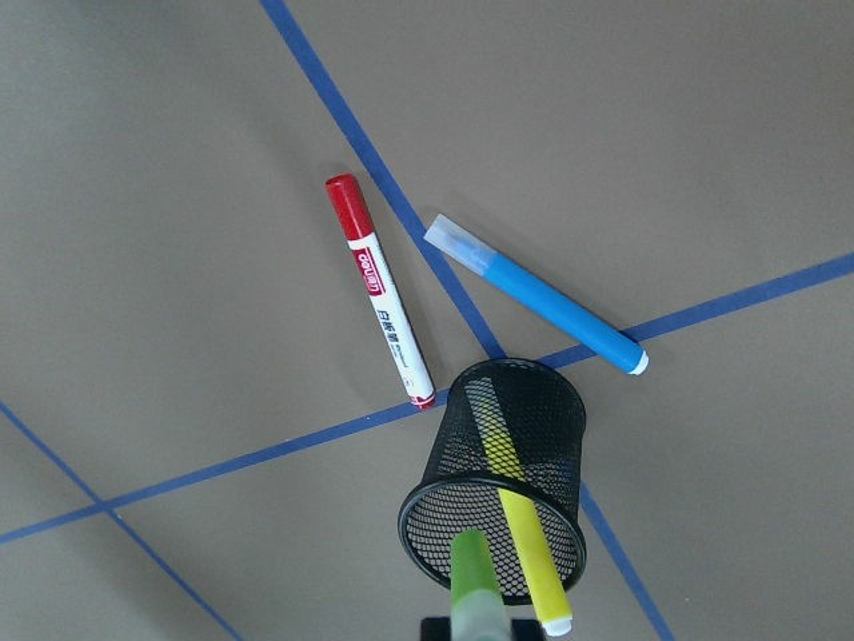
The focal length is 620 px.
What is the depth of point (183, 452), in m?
0.468
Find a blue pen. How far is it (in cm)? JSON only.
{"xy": [446, 234], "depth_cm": 30.8}
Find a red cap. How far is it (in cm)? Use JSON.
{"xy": [342, 187], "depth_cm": 30.6}
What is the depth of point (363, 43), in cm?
27.7
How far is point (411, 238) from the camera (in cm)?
32.4
